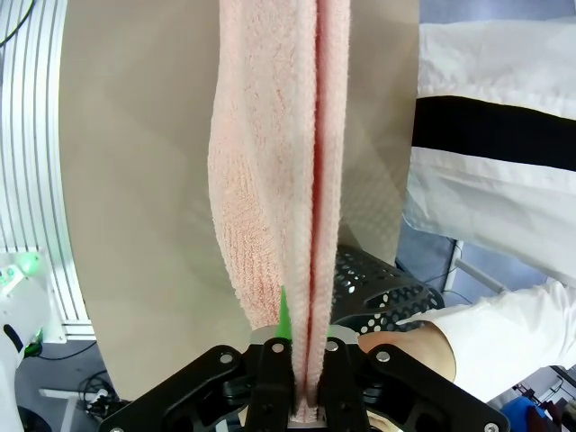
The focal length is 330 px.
Question: For this image, determine the depth of the surface at column 389, row 86. In m, please. Answer in a sentence.
Answer: It's about 0.511 meters away.

Question: How much distance separates the camera from the basket @ column 378, row 292 (m)? Tell me briefly.
Answer: 0.383 meters from the camera.

Question: If I'm looking through this camera, how far away is the surface at column 46, row 414 (m)? Tell me briefly.
Answer: Looks like 1.452 meters.

Question: What depth does the camera see the surface at column 145, row 213 at (m)? Tell me briefly.
Answer: 0.470 meters from the camera.

Question: Find the distance between the surface at column 159, row 248 and the basket @ column 378, row 292. In m, please. Tell me briefly.
Answer: Approximately 0.337 meters.

Question: Could you tell me how far apart the surface at column 145, row 213 and the surface at column 19, row 142 really are (m)? Answer in a sentence.
Answer: That's roughly 0.344 meters.

Question: What depth does the camera see the surface at column 136, row 301 at (m)? Tell me briefly.
Answer: Roughly 0.509 meters from the viewpoint.

